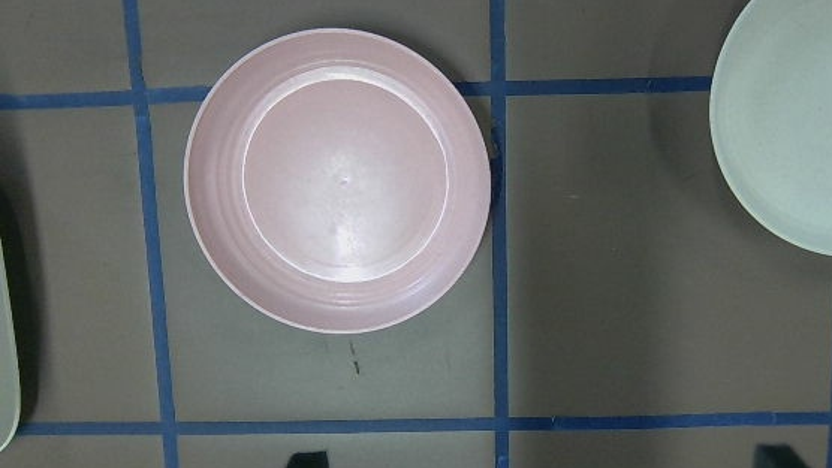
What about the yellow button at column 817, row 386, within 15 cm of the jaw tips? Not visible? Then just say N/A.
N/A
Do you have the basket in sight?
no
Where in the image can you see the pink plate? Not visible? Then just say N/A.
column 338, row 180
